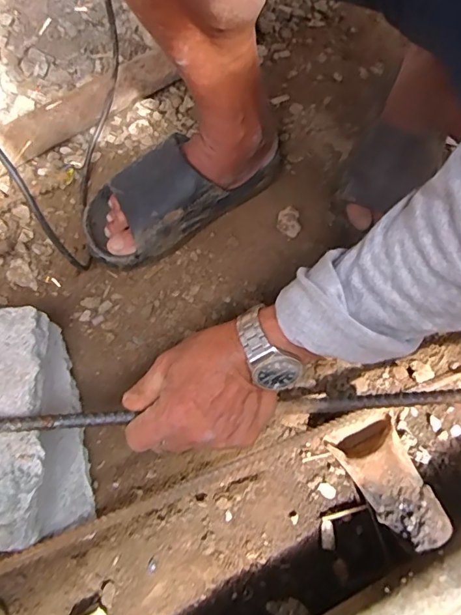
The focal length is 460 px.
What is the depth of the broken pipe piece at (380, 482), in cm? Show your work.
Edges: (353, 423), (425, 552)
Physical span ≈ 13.5 cm
Apparent span = √((425 − 353)² + (552 − 423)²) = 148 px
Distance = focal length × physical span / apparent span = 460 × 13.5 / 148 = 42.0 cm
